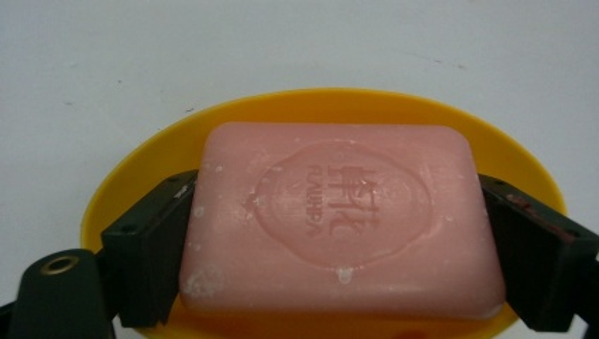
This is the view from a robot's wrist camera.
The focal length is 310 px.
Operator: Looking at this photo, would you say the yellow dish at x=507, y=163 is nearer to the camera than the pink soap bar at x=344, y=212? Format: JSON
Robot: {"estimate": false}
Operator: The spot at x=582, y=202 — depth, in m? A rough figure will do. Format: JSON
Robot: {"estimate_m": 0.15}
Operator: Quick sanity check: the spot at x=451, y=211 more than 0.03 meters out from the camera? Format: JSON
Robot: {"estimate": true}
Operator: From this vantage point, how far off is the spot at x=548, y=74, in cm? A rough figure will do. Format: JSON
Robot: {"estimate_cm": 19}
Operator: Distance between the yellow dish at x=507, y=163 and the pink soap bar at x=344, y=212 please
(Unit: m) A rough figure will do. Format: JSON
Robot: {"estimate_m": 0.06}
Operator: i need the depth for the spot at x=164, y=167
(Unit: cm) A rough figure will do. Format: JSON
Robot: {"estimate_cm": 8}
